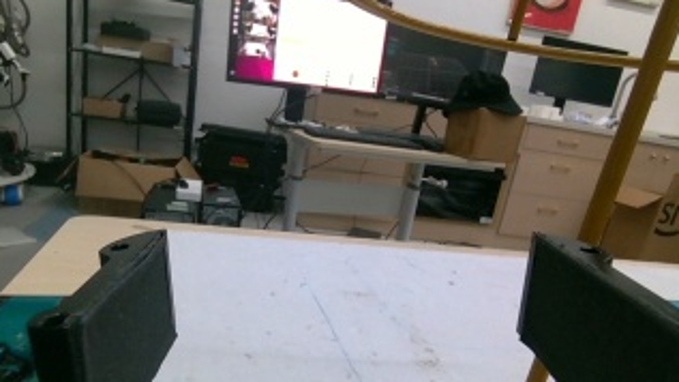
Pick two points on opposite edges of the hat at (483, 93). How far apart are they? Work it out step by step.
Physical size ≈ 13.2 cm
Edge pixels: (483, 71), (483, 106)
Size in the image = 106 − 71 = 35 px
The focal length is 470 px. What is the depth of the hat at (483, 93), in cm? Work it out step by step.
Depth = focal length × physical size / size in the image = 470 × 13.2 / 35 = 177.3 cm
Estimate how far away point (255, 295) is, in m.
0.36
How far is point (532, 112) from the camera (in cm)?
304.1
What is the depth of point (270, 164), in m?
2.94
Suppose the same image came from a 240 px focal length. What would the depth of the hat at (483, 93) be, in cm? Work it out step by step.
Depth = focal length × physical size / size in the image = 240 × 13.2 / 35 = 90.5 cm
